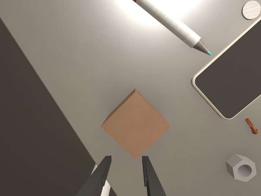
Input: how far apart the phone located at (233, 74) and the nut located at (243, 171)
No need to be exact.
Output: roughly 121 millimetres
Input: how far apart the spot at pixel (230, 65) and the cube located at (135, 124)
No need to be exact.
Output: roughly 124 millimetres
Input: how far apart the marker located at (172, 24) and the bolt located at (251, 126)
No need to be exact.
Output: roughly 150 millimetres
Input: how far apart the coin located at (250, 10) and the spot at pixel (205, 45)
No need to be exact.
Output: roughly 57 millimetres
Input: how far apart the spot at pixel (47, 186) and the spot at pixel (90, 100)
No need to be exact.
Output: roughly 1314 millimetres
Input: how far apart the spot at pixel (252, 86) and the spot at pixel (22, 189)
No need to be exact.
Output: roughly 1567 millimetres
Input: i need the depth for the nut located at (243, 171)
No need to be exact.
Output: roughly 178 millimetres
Input: From the viewpoint of this shot, is the coin located at (250, 10) under 100 millimetres away? Write 1 for yes and 0 for no.
Output: 0
